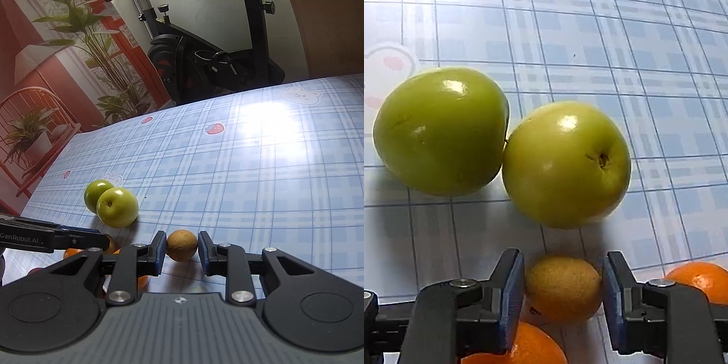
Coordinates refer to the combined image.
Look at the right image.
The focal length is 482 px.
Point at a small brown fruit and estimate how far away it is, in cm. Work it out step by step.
Location: (564, 288)
Endpoints: (563, 255), (563, 325)
Span in the image = 325 - 255 = 70 px
Physical span ≈ 2.3 cm
Depth = focal length × physical span / span in the image = 482 × 2.3 / 70 = 15.8 cm
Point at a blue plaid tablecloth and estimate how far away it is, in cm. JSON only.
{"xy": [635, 46], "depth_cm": 25.2}
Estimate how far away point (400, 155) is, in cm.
15.0
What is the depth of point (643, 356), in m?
0.176
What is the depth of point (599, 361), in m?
0.169
